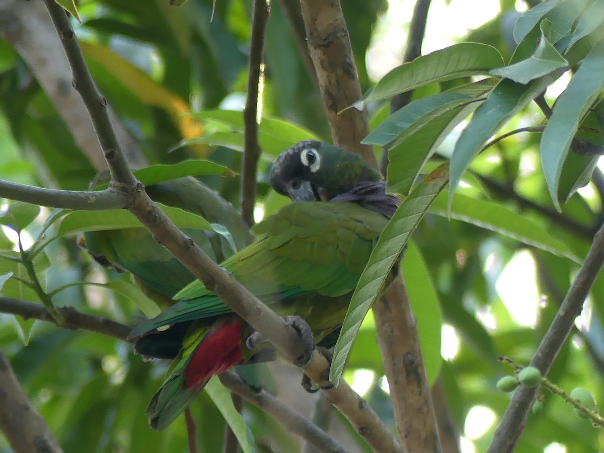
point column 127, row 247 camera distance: 798 millimetres
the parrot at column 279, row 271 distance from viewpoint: 691 millimetres
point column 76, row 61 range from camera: 456 millimetres
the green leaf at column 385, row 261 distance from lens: 518 millimetres
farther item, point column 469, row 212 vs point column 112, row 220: point column 469, row 212
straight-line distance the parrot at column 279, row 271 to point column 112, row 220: 144 millimetres
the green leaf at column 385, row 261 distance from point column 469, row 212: 219 millimetres
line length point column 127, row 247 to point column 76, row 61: 357 millimetres
